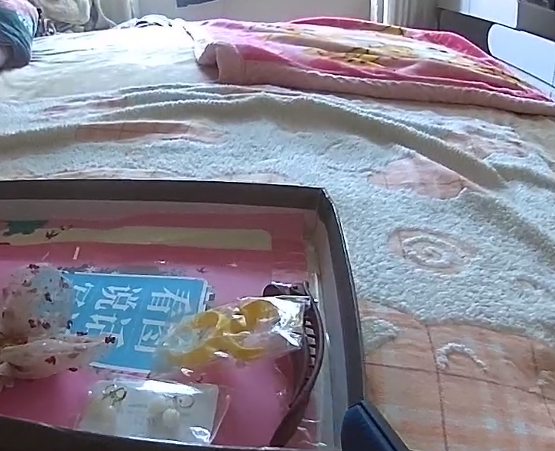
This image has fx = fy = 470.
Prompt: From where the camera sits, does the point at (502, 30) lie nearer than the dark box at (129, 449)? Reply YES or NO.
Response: NO

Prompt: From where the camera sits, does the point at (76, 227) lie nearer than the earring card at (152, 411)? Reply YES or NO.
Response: NO

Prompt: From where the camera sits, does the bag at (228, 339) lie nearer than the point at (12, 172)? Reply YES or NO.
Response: YES

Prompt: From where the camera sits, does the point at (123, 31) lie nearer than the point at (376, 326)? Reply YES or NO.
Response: NO

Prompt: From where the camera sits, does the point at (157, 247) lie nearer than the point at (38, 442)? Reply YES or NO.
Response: NO

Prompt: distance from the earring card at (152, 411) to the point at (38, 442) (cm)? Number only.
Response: 5.3

